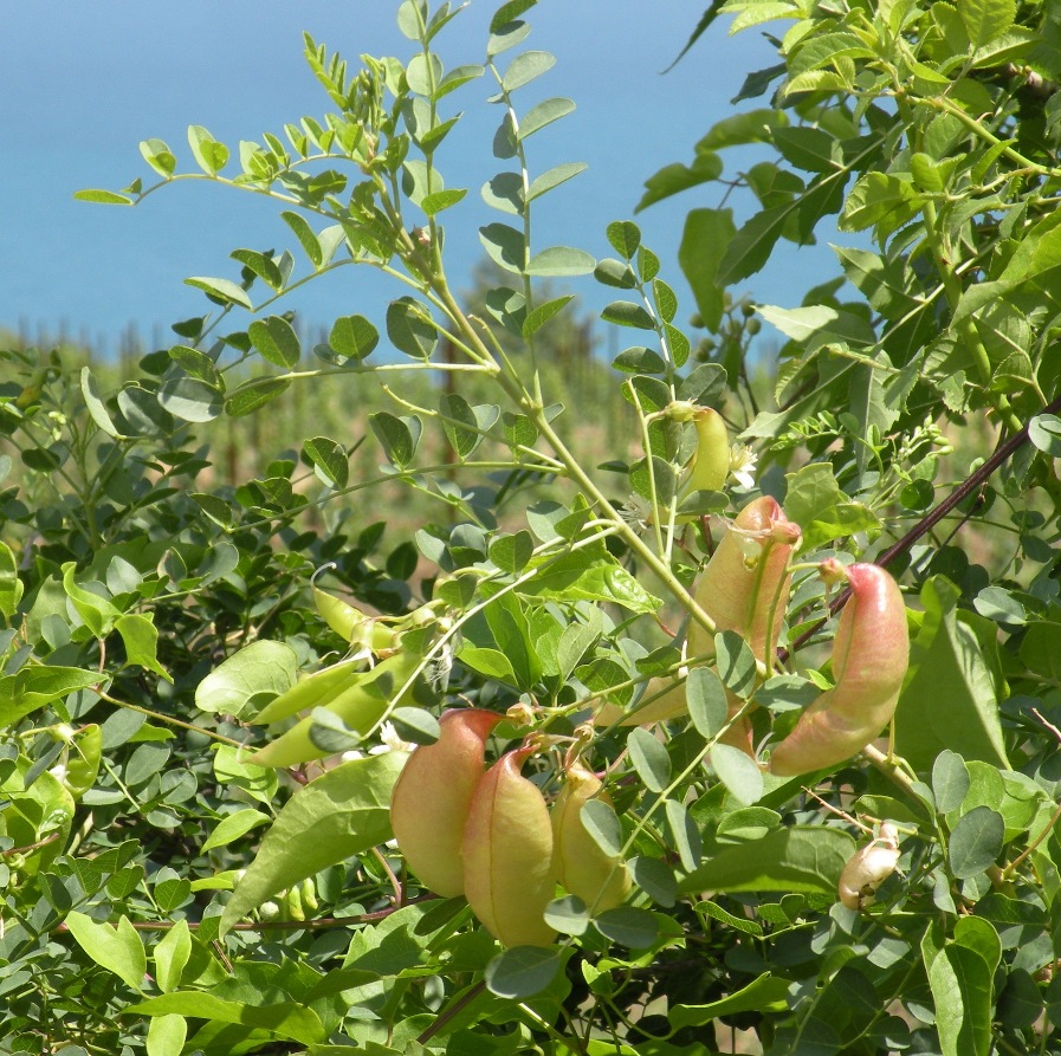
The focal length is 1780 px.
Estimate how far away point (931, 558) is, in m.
0.734
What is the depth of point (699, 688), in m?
0.496
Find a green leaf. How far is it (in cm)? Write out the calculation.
Location: (239, 1014)
Edge pixels: (125, 1009), (327, 1032)
Size in pixels = sqrt((327 - 125)**2 + (1032 - 1009)**2) = 203 px
Real size ~ 6.3 cm
Depth = focal length * real size / size in pixels = 1780 * 6.3 / 203 = 55.2 cm
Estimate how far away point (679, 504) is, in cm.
54.2
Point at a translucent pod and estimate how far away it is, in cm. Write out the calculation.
Location: (737, 602)
Edge pixels: (683, 713), (777, 503)
Size in pixels = sqrt((777 - 683)**2 + (713 - 503)**2) = 230 px
Real size ~ 6.6 cm
Depth = focal length * real size / size in pixels = 1780 * 6.6 / 230 = 51.1 cm
